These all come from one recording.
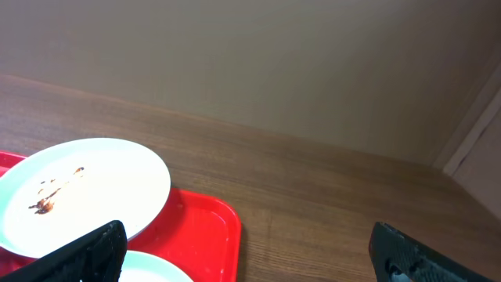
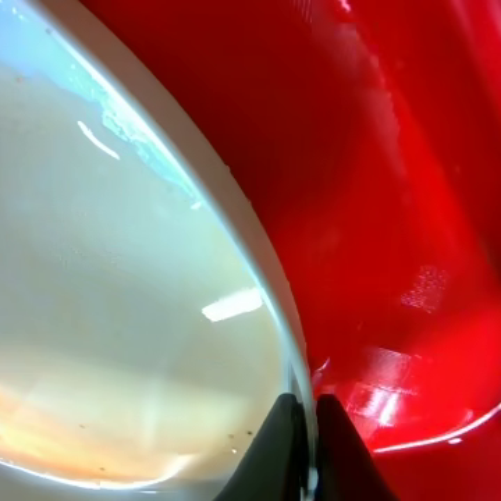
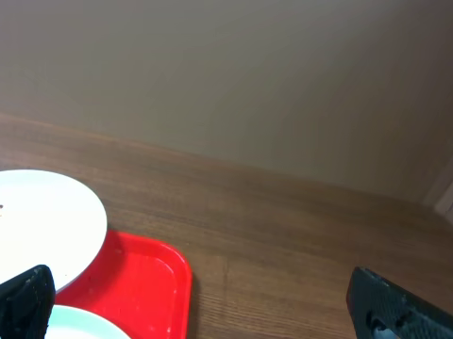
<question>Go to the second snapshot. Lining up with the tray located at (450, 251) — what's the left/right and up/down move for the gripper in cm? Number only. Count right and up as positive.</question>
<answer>(+2.4, +3.9)</answer>
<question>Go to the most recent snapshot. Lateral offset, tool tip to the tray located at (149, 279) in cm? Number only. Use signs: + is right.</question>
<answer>-5.5</answer>
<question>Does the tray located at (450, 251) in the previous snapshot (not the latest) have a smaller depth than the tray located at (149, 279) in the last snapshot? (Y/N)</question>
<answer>Y</answer>
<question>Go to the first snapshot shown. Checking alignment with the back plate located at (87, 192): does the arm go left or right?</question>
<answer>left</answer>
